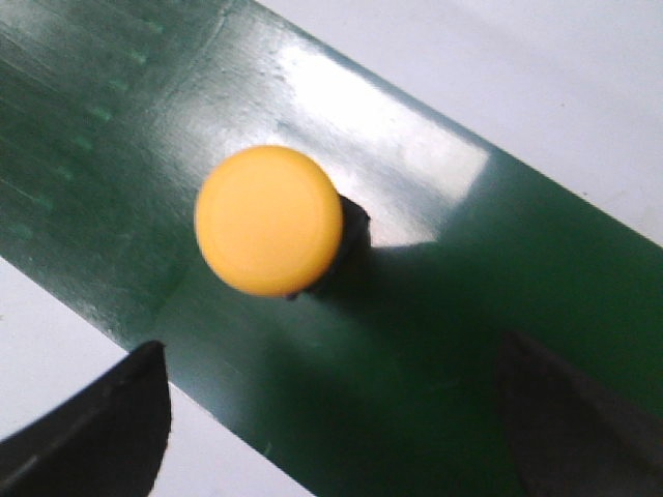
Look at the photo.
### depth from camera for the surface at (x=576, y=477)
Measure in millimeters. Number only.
83

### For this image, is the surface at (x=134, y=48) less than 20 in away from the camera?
Yes

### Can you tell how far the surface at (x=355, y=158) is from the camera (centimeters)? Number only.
20.2

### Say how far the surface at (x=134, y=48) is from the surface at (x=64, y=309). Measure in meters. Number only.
0.155

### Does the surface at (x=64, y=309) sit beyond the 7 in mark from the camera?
Yes

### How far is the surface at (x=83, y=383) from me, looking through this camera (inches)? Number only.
11.3

